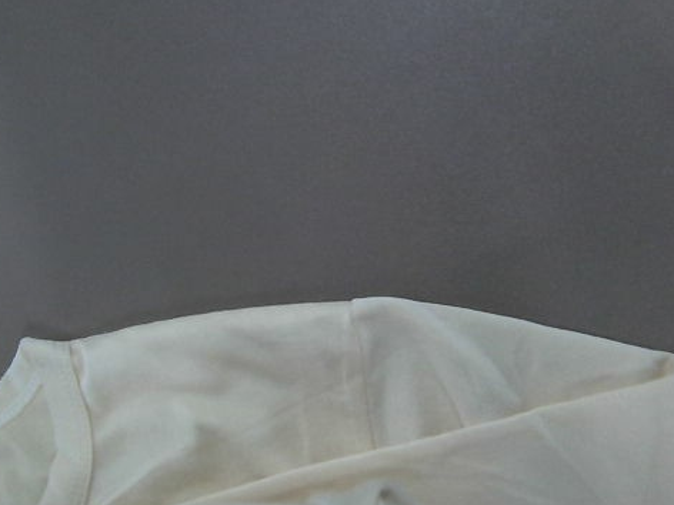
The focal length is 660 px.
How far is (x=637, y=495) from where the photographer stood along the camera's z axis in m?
0.22

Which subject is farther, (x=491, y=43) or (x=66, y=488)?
(x=66, y=488)

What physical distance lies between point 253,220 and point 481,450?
11.3cm

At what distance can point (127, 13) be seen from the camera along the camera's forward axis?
0.25 m

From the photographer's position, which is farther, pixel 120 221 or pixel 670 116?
pixel 120 221

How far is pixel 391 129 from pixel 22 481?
0.666ft

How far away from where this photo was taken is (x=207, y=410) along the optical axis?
246 millimetres

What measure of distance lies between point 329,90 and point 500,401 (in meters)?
0.12

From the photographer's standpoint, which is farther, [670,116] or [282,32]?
[282,32]

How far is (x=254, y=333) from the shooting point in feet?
0.79

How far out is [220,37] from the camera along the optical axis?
9.69 inches

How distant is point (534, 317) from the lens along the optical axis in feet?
0.74

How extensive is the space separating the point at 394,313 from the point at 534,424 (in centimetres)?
5.9

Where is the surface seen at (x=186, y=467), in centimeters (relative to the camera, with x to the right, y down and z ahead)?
(-5.7, 8.1, 24.8)

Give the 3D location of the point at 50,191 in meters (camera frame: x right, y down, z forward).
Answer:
(-0.116, -0.025, 0.262)

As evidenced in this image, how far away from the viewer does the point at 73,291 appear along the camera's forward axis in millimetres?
261

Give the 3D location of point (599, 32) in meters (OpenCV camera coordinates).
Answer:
(0.086, -0.073, 0.221)

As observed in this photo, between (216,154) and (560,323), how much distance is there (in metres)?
0.14

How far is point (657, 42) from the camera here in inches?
8.59

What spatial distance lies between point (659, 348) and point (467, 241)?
2.74 inches

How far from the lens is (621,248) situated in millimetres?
222
